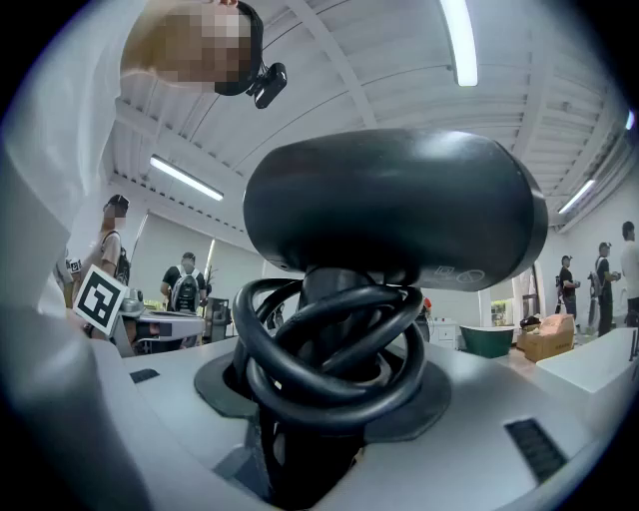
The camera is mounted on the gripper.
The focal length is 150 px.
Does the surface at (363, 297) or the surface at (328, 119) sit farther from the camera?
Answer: the surface at (328, 119)
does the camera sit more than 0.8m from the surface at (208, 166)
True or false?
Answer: true
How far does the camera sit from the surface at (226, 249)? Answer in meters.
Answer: approx. 3.58m
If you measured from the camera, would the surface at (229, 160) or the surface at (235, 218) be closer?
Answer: the surface at (229, 160)
